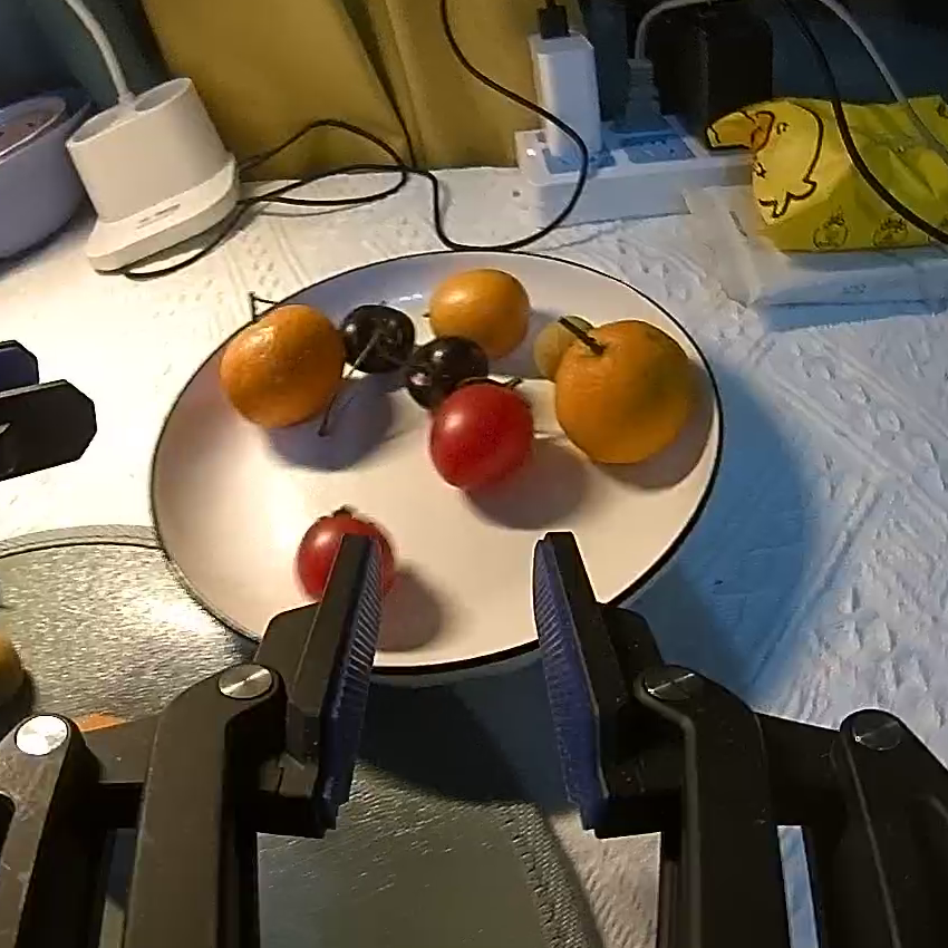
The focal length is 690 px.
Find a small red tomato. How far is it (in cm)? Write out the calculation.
Position in the image: (480, 435)
Edges: (481, 381), (481, 487)
Size in pixels = 487 − 381 = 106 px
Physical size ≈ 3.1 cm
Distance from the camera = focal length × physical size / size in pixels = 690 × 3.1 / 106 = 20.2 cm
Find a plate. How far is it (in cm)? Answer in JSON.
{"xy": [239, 491], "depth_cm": 21.8}
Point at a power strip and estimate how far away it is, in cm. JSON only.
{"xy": [641, 174], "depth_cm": 31.5}
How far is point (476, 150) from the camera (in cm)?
39.3
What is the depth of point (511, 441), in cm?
19.8
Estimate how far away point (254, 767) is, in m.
0.067
